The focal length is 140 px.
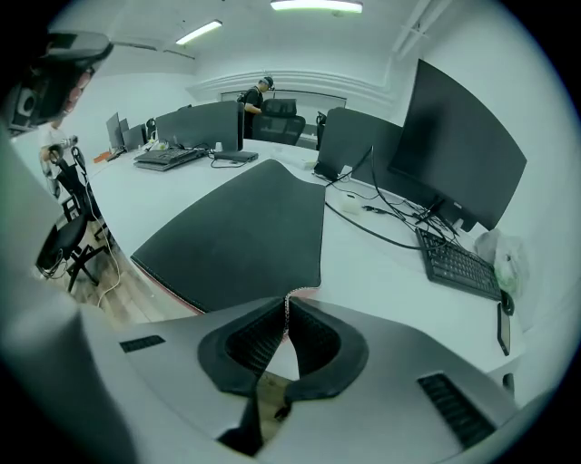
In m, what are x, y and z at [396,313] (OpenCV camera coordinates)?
(0.147, 0.115, 0.143)

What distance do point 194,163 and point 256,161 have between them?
261 mm

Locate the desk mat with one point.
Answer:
[244,230]

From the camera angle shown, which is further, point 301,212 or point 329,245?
point 301,212

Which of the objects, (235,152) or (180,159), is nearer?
(180,159)

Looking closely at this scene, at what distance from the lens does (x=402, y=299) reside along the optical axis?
157 millimetres

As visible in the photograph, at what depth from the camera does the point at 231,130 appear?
1.714 ft

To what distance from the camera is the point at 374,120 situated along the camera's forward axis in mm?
328

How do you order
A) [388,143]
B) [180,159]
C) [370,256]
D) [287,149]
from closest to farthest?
[370,256]
[388,143]
[180,159]
[287,149]

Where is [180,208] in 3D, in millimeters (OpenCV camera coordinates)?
(-233, -45, 247)

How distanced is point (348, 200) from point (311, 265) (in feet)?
0.629

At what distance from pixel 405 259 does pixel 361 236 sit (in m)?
0.099

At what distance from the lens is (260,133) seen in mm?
1099

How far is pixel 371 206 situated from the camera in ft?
1.185

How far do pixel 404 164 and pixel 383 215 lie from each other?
164 millimetres

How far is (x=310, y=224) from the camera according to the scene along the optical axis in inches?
10.06

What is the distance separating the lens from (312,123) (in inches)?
109.11

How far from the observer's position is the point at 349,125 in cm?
36.9
